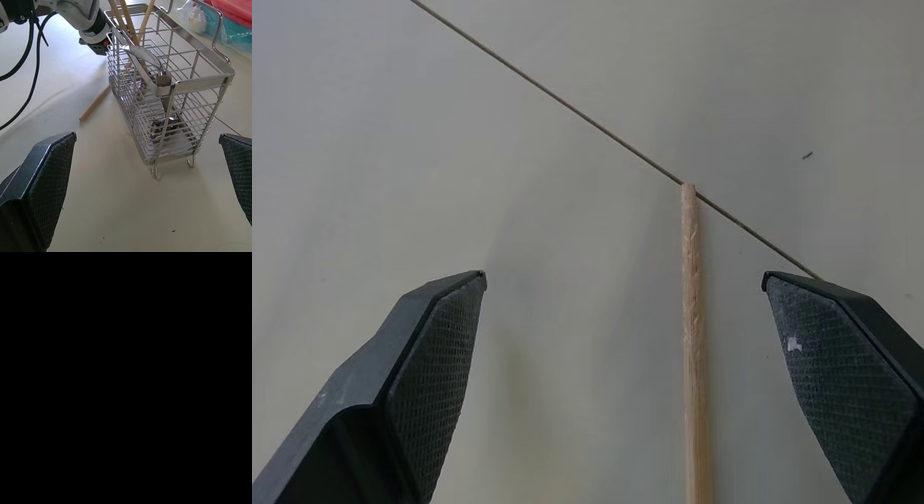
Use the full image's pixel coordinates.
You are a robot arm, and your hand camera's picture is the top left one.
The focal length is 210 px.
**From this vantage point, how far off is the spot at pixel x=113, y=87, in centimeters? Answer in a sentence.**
Seen from the camera, the spot at pixel x=113, y=87 lies at a depth of 38.1 centimeters.

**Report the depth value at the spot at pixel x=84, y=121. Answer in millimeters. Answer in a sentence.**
Looking through the camera, the spot at pixel x=84, y=121 is about 352 millimeters away.

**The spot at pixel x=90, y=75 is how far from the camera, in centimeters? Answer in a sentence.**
The distance between the lens and the spot at pixel x=90, y=75 is 44.1 centimeters.

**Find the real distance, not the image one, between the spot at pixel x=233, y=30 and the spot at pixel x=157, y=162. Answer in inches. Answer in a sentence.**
The 3D distance between the spot at pixel x=233, y=30 and the spot at pixel x=157, y=162 comes to 16.3 inches.

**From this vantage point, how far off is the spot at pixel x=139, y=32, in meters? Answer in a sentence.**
Measured from the camera, the spot at pixel x=139, y=32 is 0.309 meters away.

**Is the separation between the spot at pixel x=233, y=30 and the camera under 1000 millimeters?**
Yep.

